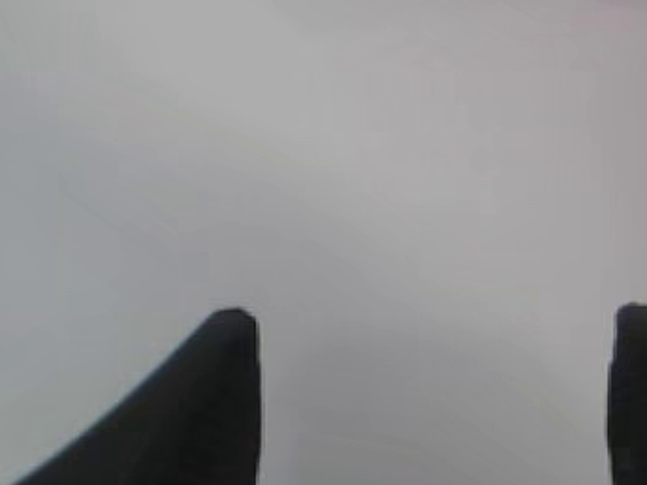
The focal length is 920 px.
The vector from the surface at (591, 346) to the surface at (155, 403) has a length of 23.1 cm.
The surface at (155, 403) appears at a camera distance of 9.7 cm.
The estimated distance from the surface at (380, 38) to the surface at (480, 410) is 12.3 cm.
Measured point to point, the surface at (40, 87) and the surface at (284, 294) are 9.5 cm apart.
